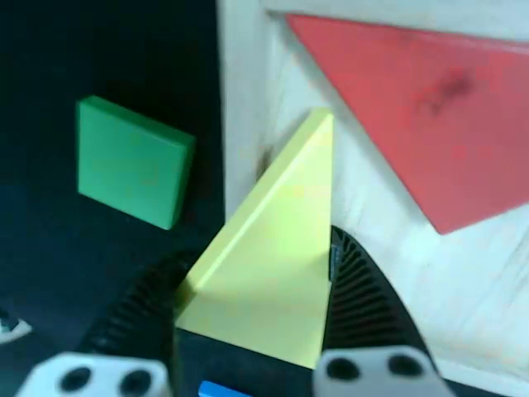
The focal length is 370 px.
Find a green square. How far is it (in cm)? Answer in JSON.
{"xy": [131, 161], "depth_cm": 11.7}
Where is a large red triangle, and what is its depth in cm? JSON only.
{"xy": [438, 125], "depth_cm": 9.0}
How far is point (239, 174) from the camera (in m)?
0.112
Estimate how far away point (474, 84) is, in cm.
8.3
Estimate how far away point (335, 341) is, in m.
0.084
